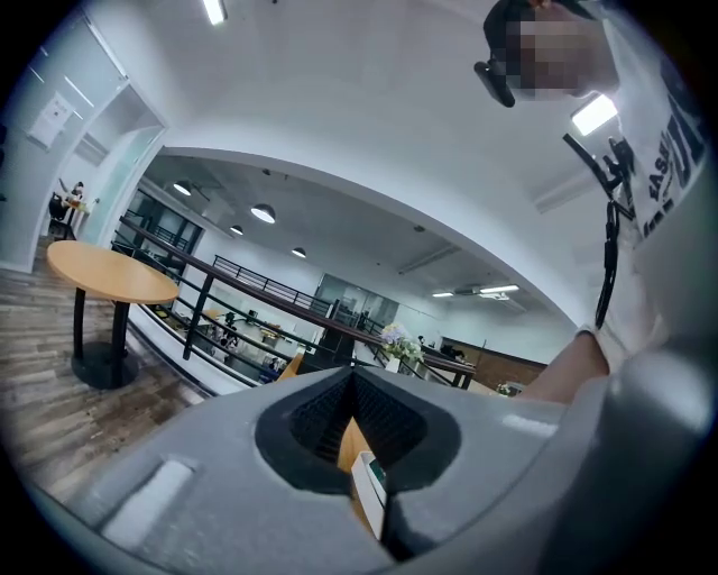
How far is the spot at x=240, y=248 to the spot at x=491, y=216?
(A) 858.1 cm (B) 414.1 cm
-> A
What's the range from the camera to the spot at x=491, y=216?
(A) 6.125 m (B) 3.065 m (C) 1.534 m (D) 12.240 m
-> C
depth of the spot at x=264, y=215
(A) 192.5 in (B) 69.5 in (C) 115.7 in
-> C
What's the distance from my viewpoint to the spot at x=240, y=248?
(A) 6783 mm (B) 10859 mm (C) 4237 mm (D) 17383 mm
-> A
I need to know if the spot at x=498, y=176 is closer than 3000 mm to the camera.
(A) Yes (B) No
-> A
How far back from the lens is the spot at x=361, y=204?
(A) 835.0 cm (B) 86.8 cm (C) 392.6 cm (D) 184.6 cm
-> C
